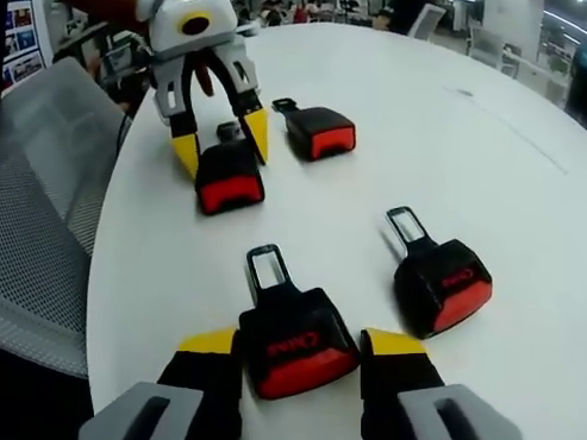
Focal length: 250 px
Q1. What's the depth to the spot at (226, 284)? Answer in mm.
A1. 152 millimetres from the camera.

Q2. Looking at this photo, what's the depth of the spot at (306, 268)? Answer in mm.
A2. It's about 157 millimetres away.

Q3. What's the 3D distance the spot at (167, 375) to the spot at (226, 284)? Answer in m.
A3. The distance is about 0.087 metres.

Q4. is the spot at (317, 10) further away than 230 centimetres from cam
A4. Yep.

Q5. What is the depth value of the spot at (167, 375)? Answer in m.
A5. 0.067 metres.

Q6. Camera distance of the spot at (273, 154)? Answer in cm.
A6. Roughly 24.7 centimetres.

